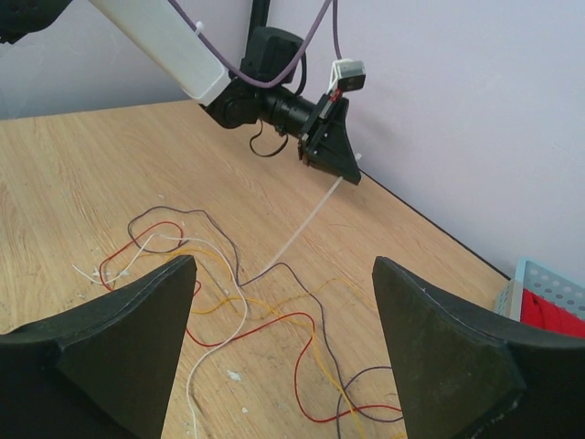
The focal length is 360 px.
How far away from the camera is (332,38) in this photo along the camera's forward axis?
737 millimetres

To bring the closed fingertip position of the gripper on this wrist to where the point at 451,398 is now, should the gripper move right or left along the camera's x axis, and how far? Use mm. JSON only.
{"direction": "right", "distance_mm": 41}

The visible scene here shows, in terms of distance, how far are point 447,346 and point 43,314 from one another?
0.416 meters

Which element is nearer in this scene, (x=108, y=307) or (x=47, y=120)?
(x=108, y=307)

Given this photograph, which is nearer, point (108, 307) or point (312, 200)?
point (108, 307)

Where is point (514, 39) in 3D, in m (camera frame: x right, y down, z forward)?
(0.315, -0.261, 0.510)

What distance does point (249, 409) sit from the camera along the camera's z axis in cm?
34.6

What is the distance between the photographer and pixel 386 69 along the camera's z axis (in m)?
0.670

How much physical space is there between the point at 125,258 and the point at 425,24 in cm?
58.7

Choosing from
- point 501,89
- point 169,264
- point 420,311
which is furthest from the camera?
point 501,89

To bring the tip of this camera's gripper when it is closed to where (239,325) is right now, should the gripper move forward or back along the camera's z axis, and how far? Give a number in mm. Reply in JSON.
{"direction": "forward", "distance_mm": 263}

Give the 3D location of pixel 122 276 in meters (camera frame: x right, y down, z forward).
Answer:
(-0.205, 0.065, 0.424)

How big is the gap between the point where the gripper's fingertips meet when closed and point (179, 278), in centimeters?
4.1

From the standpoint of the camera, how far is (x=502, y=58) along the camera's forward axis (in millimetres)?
527

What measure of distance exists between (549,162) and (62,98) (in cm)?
85.6

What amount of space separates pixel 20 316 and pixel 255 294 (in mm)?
246

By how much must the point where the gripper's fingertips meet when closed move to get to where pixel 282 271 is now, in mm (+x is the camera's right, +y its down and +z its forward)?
(-10, 49, 341)

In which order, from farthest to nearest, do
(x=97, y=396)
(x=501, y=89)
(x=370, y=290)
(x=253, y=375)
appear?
(x=501, y=89) → (x=370, y=290) → (x=253, y=375) → (x=97, y=396)

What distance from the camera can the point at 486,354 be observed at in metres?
0.066

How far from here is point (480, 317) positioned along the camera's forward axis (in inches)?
3.37

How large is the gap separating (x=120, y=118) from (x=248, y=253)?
0.409 metres

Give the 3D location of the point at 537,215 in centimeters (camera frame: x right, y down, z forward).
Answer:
(38.2, -1.0, 56.0)

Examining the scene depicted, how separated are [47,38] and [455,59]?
2.286 feet

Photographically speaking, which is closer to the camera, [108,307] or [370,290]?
[108,307]

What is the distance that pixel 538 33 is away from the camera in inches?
19.20

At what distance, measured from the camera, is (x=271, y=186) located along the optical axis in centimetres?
63.3

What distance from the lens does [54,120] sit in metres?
0.630
